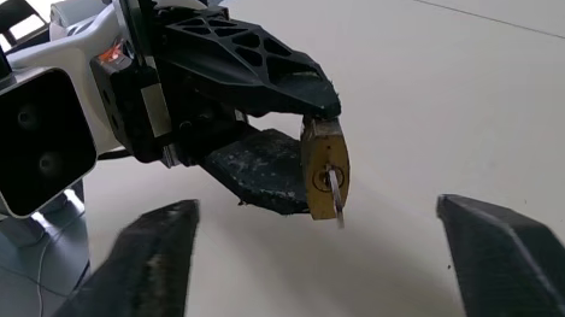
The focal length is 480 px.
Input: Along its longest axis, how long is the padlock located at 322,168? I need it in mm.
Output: 26 millimeters
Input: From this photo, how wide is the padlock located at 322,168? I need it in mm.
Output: 11 millimeters
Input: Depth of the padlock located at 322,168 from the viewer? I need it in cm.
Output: 11.9 centimeters
